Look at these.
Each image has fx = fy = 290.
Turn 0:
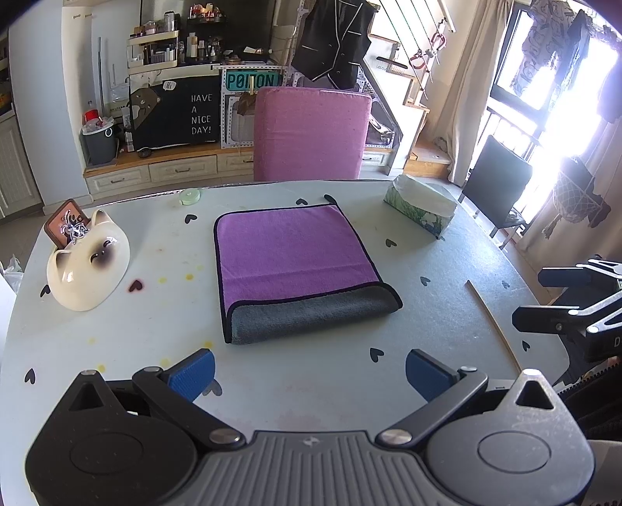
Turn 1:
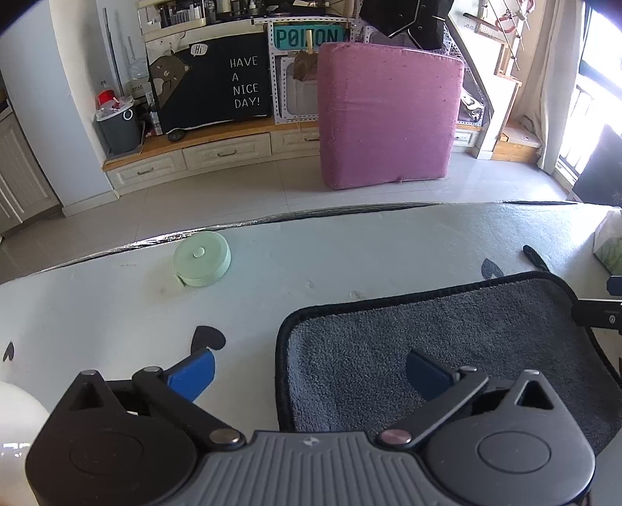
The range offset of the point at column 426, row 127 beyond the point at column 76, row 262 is 1.001 m.
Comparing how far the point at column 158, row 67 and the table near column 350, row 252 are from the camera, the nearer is the table near column 350, row 252.
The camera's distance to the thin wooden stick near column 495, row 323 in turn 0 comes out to 0.523 m.
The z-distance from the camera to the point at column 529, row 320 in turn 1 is 0.200 m.
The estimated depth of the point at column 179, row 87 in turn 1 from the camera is 1.121 m.
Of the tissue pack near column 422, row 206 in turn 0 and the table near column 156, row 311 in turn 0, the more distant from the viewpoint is the tissue pack.
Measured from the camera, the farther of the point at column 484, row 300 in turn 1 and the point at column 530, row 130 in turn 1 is the point at column 530, row 130 in turn 1.
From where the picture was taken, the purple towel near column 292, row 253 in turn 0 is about 0.552 m away.
